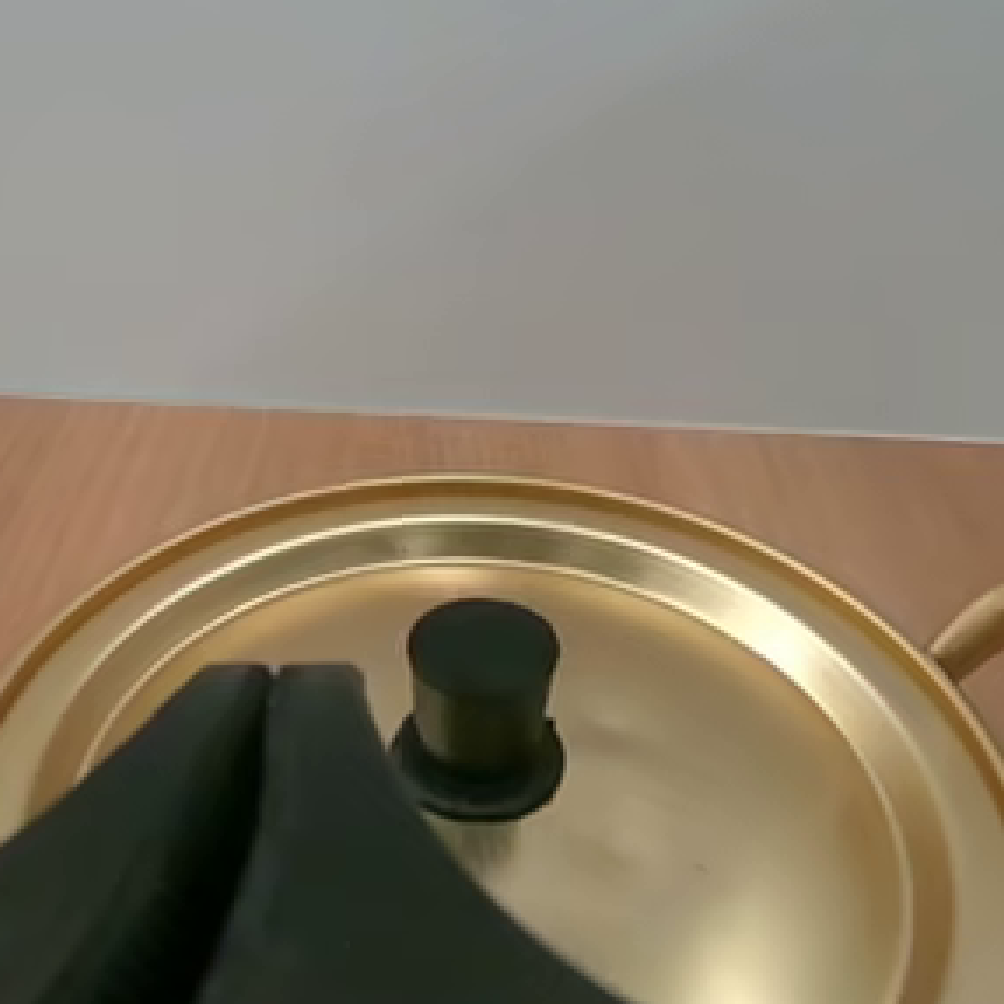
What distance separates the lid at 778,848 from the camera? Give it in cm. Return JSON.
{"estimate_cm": 21}

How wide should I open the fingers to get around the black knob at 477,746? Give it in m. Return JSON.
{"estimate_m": 0.02}

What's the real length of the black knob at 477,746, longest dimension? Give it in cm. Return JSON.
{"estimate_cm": 3}

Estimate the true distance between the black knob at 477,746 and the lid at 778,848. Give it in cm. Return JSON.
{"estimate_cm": 5}

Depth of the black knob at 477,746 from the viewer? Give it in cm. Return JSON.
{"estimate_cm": 20}

